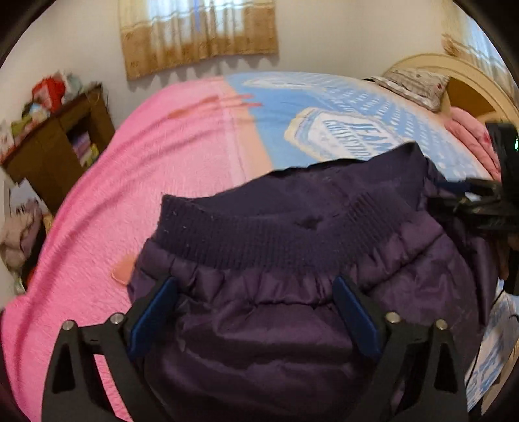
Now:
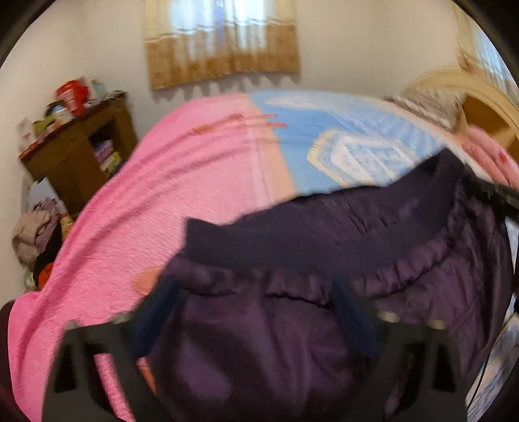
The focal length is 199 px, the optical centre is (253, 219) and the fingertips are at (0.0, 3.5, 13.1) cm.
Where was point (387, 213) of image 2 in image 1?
[371, 187]
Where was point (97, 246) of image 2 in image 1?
[77, 240]
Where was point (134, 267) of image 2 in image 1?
[112, 256]
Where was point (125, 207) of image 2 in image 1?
[101, 197]
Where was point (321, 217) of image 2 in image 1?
[298, 191]
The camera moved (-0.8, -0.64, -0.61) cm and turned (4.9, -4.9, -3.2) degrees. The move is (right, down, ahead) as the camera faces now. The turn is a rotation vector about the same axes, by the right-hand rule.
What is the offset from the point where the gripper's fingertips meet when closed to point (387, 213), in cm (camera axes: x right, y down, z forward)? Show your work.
Match in image 1: (371, 187)
Lens distortion: too large to triangulate
Depth by eye ≈ 22.1 cm
Right of the camera ≈ 17.9 cm
Down from the camera ≈ -0.9 cm
Offset = (right, down, depth) − fingertips = (17.9, -0.9, 22.1) − (0.0, 3.5, 13.1) = (17.9, -4.4, 9.0) cm
Between the fingers? no
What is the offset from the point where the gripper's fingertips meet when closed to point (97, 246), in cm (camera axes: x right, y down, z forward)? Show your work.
Match in image 1: (77, 240)
Lens distortion: too large to triangulate
Depth by eye ≈ 22.1 cm
Right of the camera ≈ -22.5 cm
Down from the camera ≈ 3.9 cm
Offset = (right, down, depth) − fingertips = (-22.5, 3.9, 22.1) − (0.0, 3.5, 13.1) = (-22.5, 0.4, 9.0) cm
Between the fingers? no
